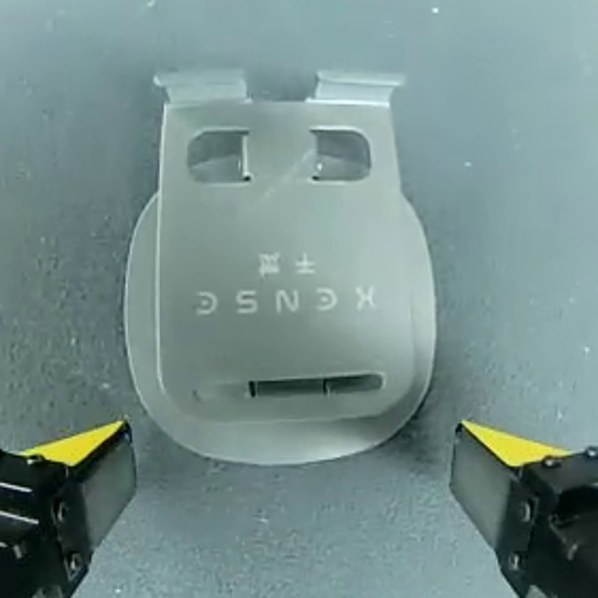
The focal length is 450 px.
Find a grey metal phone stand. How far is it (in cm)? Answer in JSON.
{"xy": [273, 305], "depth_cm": 10.0}
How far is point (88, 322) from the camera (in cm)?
11.7
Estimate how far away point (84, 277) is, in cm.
11.8
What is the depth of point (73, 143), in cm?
12.4
